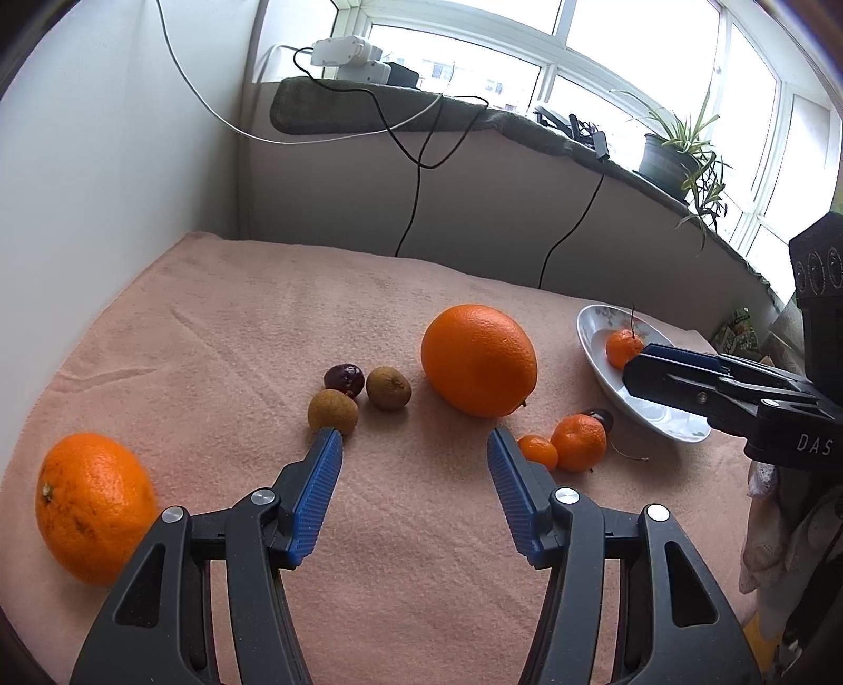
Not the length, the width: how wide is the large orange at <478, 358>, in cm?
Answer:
7.3
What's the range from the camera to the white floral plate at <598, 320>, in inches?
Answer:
11.7
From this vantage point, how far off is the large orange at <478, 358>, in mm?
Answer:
174
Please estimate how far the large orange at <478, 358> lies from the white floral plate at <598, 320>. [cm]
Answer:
20.1
